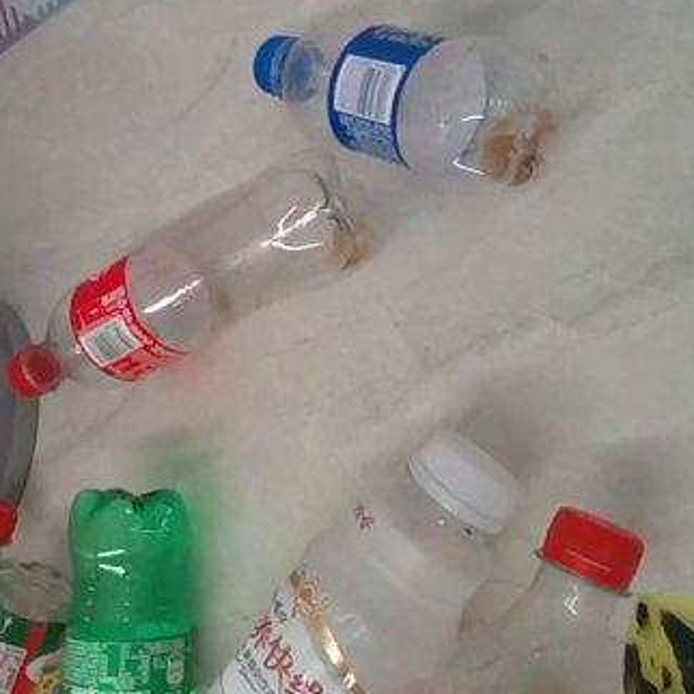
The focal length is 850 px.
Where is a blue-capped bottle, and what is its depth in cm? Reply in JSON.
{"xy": [429, 104], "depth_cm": 33.7}
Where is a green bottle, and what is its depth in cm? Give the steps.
Position in the image: (128, 658)
Edges: (65, 662), (192, 662)
Size in pixels = 192 - 65 = 127 px
Actual size ≈ 5.9 cm
Distance = focal length × actual size / size in pixels = 850 × 5.9 / 127 = 39.5 cm
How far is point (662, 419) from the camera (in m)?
0.305
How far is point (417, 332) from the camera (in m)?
0.381
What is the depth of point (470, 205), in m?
0.378
